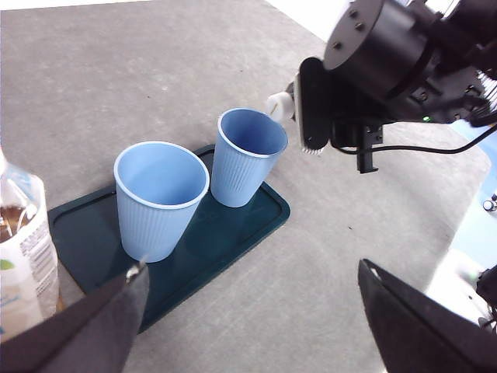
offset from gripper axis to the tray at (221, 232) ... 4 centimeters left / 13 centimeters down.
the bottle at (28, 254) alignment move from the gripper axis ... 13 centimeters left / 3 centimeters down.
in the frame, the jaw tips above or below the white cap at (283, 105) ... Below.
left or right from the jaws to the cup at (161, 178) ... Left.
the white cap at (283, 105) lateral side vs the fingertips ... Right.
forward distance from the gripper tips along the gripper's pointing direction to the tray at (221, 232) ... 28 centimeters.
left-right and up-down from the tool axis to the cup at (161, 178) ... 10 centimeters left / 5 centimeters down.
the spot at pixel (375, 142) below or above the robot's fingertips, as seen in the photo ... Above.
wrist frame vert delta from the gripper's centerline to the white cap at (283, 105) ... 2 centimeters up.
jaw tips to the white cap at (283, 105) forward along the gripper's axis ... 27 centimeters.
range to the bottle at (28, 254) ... 20 centimeters.
